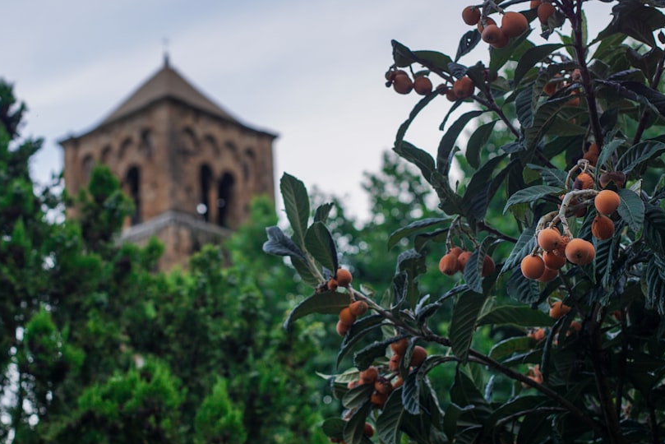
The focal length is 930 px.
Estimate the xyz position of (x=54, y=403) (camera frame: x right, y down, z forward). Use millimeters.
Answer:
(-2404, 1568, 7991)

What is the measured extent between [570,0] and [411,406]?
1279 mm

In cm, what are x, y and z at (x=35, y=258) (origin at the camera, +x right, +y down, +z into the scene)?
(-286, 35, 888)

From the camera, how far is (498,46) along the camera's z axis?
263 cm

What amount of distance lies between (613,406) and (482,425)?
409 mm

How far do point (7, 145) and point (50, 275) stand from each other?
187 centimetres

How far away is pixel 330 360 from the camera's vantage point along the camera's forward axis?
16746mm

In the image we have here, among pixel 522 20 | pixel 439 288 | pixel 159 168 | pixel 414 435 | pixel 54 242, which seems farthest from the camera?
pixel 159 168

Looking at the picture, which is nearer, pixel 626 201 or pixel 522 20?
pixel 626 201

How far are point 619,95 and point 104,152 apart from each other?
1260 inches

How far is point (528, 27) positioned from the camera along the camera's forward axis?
2686 millimetres

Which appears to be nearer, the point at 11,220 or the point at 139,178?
the point at 11,220

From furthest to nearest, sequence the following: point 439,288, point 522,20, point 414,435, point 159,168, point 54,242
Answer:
point 159,168, point 439,288, point 54,242, point 414,435, point 522,20

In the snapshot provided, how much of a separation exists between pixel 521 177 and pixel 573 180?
620 millimetres

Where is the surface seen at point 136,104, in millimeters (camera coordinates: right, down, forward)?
(-7248, -4351, 33966)

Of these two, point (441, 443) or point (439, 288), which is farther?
point (439, 288)

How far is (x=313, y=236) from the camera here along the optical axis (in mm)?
2928

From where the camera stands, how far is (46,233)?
30.4 ft

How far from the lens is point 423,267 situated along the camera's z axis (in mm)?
3187

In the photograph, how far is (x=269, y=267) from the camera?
23.7 meters

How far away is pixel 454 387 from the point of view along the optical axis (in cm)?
328

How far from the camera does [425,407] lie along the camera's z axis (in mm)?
3100

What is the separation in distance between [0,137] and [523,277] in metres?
8.52
